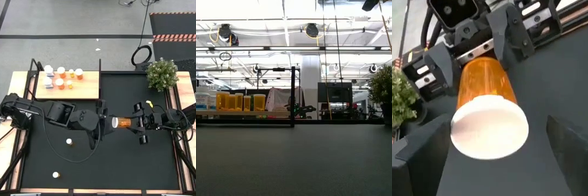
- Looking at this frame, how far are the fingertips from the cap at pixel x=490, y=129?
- 0.005 meters.
